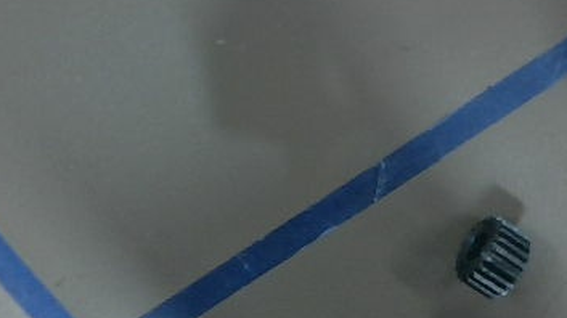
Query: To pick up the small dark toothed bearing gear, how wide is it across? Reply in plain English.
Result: About 1.9 centimetres, judging by the image.
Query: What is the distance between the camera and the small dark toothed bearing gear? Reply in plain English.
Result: The camera is 21.7 centimetres from the small dark toothed bearing gear.
